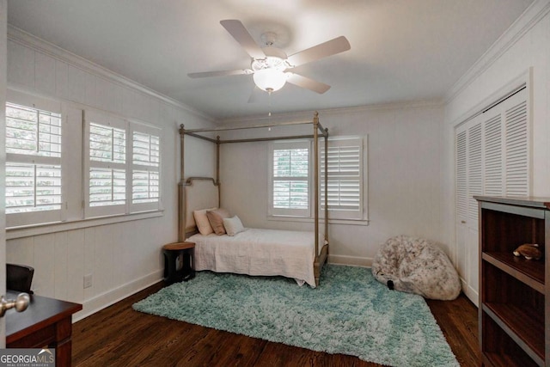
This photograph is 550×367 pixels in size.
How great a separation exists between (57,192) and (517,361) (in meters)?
3.59

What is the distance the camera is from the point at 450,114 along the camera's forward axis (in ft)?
11.8

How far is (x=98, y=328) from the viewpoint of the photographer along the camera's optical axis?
2.47 meters

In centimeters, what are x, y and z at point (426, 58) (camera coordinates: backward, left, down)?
(-258, -143, -118)

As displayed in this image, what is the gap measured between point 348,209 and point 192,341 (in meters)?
2.88

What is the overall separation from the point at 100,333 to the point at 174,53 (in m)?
2.57

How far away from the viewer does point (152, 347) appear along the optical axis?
2203mm

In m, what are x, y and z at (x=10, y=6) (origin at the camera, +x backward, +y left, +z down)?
(-1.83, 1.76, -1.18)

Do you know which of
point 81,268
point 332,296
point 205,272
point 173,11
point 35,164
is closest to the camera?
point 173,11

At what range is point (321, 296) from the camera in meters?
3.13

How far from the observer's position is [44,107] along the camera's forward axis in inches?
91.7

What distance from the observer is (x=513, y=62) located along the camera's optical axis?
7.14ft

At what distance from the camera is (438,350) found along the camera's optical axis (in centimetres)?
213

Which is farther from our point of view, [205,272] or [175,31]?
[205,272]

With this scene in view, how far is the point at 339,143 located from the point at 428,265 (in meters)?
2.10

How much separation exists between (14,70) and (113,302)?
7.66 feet

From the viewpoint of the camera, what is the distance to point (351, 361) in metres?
2.03

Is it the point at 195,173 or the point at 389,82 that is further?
the point at 195,173

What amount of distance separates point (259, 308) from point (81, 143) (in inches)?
94.4

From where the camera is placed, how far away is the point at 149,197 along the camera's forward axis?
135 inches

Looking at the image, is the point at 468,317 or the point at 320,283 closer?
the point at 468,317

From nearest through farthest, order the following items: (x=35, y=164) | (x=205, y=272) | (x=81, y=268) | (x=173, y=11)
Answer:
(x=173, y=11) < (x=35, y=164) < (x=81, y=268) < (x=205, y=272)

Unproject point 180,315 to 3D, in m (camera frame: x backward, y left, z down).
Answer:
(-2.70, 0.93, 1.30)
